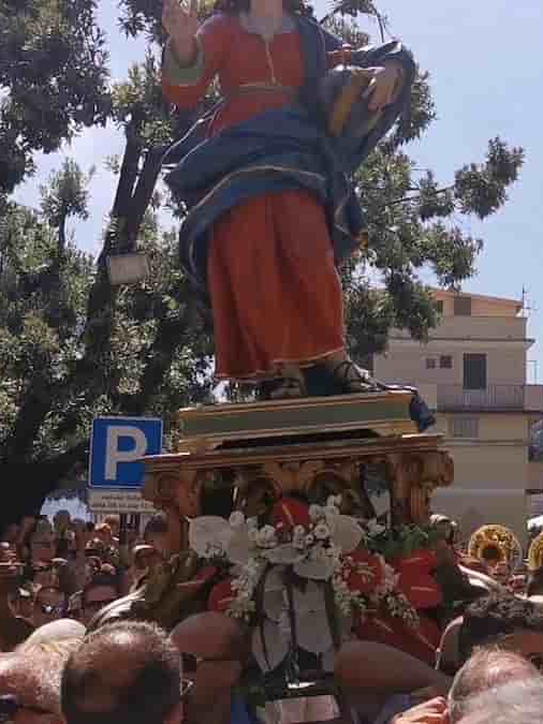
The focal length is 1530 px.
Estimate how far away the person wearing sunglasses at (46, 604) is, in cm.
863.3
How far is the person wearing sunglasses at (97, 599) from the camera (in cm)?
748.4
